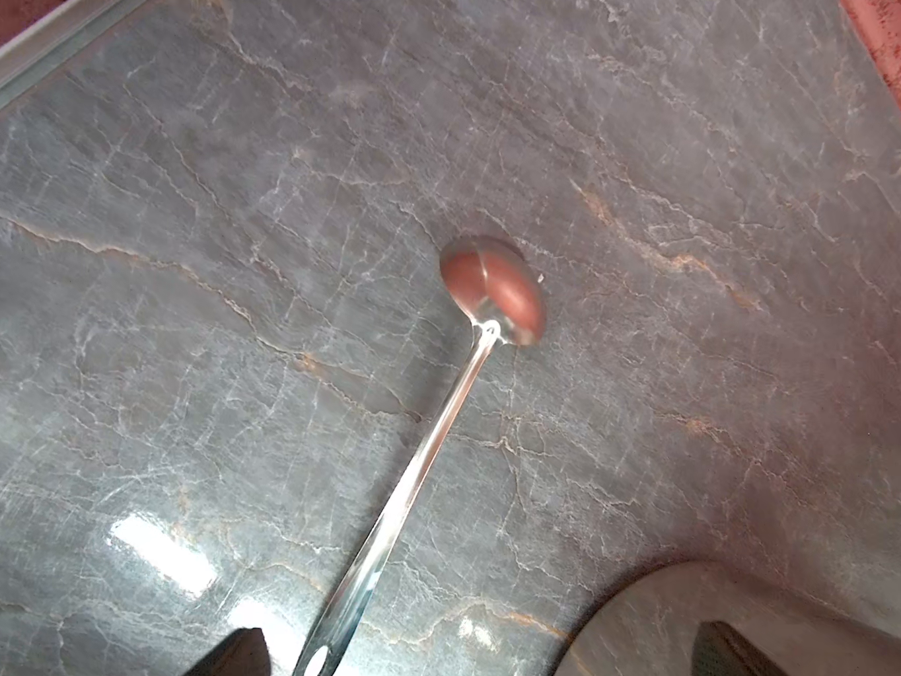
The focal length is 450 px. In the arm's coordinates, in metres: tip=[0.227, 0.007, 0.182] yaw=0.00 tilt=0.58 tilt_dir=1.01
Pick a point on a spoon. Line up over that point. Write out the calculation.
Spoon: at (492, 285)
Spot straight below the gripper: (388, 497)
Gap right in the image ≈ 0.053 m
Gap up in the image ≈ 0.107 m
Image right, in the arm's axes = (cos(yaw), sin(yaw)) = (cos(0.00), sin(0.00)) = (1.000, 0.000)
Image up, in the arm's axes = (-sin(yaw), cos(yaw)) = (0.000, 1.000)
Move = gap right × image right + gap up × image up = 0.053 × (1.000, 0.000) + 0.107 × (0.000, 1.000) = (0.053, 0.107) m
New position = tip + move = (0.227, 0.007) + (0.053, 0.107) = (0.280, 0.114) m
Length of the move = √(0.053² + 0.107²) = 0.119 m
Lined up before moving (within 0.02 m)? 0.119 ≥ 0.02, so no
